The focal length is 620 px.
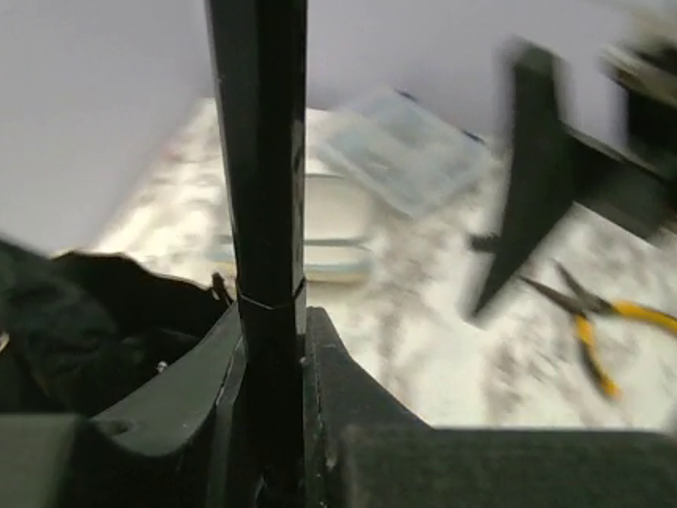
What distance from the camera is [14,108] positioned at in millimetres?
611

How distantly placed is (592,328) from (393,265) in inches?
8.47

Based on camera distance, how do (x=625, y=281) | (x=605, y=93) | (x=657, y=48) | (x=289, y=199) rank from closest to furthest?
1. (x=289, y=199)
2. (x=657, y=48)
3. (x=625, y=281)
4. (x=605, y=93)

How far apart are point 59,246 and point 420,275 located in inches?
16.80

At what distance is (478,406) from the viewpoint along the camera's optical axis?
59.3 cm

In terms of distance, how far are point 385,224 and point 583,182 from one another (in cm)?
47.1

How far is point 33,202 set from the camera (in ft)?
2.189

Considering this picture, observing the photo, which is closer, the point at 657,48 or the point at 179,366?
the point at 179,366

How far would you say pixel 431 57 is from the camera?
0.805 m

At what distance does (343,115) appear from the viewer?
853mm

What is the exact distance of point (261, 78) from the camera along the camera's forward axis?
0.068 metres

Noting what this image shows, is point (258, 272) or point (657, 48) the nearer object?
point (258, 272)

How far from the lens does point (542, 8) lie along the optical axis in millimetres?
709

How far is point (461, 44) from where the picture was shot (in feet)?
2.549

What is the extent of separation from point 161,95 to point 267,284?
0.813 metres

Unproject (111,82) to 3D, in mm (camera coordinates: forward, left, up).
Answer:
(737, 278, 210)

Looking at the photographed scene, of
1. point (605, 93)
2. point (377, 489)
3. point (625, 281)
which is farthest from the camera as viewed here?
point (605, 93)

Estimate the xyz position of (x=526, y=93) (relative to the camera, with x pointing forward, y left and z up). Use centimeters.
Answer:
(23.5, -7.0, 6.0)

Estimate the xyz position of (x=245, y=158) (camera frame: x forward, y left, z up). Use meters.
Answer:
(0.077, 0.012, 0.012)

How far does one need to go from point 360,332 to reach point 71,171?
387mm

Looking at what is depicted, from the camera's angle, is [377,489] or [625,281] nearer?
[377,489]

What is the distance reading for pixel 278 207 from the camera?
0.083 metres

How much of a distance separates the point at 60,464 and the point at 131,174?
837 millimetres
